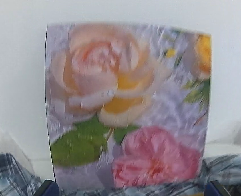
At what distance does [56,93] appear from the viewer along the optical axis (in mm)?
276

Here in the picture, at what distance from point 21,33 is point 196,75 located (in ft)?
1.098

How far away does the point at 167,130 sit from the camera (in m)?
0.302

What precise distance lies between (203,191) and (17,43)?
46.4cm

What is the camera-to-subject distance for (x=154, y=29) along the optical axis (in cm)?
28.6

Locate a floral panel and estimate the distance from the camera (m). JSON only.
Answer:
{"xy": [128, 106], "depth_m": 0.291}

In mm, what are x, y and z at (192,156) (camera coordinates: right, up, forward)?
(143, -113, 313)

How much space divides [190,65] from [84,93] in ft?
0.626

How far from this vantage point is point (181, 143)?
1.008ft

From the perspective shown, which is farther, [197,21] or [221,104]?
[221,104]

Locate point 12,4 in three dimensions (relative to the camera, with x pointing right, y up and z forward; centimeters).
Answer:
(-20.4, 19.0, 25.4)

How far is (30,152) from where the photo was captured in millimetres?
362

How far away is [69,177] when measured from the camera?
0.940 feet

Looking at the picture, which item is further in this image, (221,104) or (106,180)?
(221,104)

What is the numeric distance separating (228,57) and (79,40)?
13.83 inches

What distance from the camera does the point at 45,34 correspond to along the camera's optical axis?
28.9cm

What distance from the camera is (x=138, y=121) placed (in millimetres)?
294
